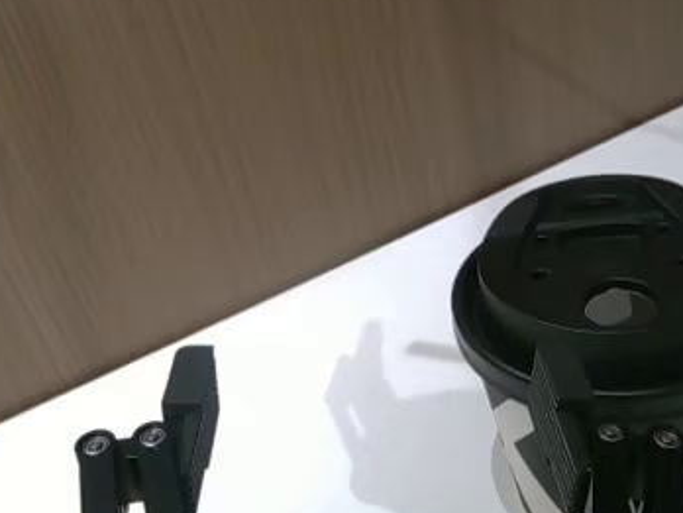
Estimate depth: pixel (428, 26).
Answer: 37.5 centimeters
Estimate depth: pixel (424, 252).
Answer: 42.5 centimeters
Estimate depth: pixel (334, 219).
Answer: 40.8 centimeters
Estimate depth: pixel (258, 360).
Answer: 38.6 centimeters
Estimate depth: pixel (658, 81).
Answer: 46.5 centimeters
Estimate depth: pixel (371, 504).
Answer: 30.5 centimeters
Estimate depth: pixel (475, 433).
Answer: 32.1 centimeters
